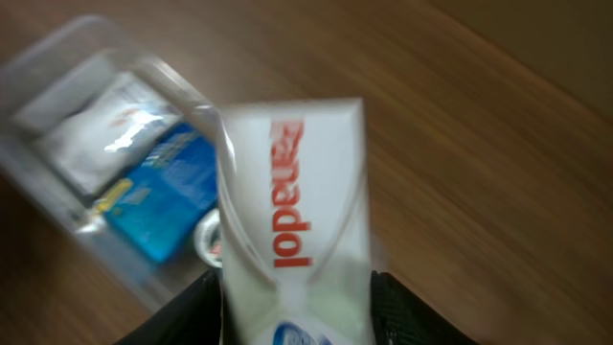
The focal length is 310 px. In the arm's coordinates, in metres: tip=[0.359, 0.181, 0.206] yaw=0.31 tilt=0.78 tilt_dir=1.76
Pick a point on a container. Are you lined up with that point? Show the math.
Container: pixel (83, 51)
Going straight down, the gripper lands at: (302, 285)
Error right in the picture: about -0.185 m
Error up in the picture: about 0.196 m
Picture right, in the arm's axes = (cos(yaw), sin(yaw)) = (cos(0.31), sin(0.31)) = (0.952, 0.305)
Picture up, in the arm's axes = (-sin(yaw), cos(yaw)) = (-0.305, 0.952)
Move = error right * picture right + error up * picture up = -0.185 * (0.952, 0.305) + 0.196 * (-0.305, 0.952) = (-0.236, 0.130) m
Target = tip + move = (0.359, 0.181) + (-0.236, 0.130) = (0.123, 0.311) m
Length of the move = sqrt((-0.236)^2 + 0.130^2) = 0.269 m
Lined up (within 0.02 m)? 0.269 >= 0.02, so no
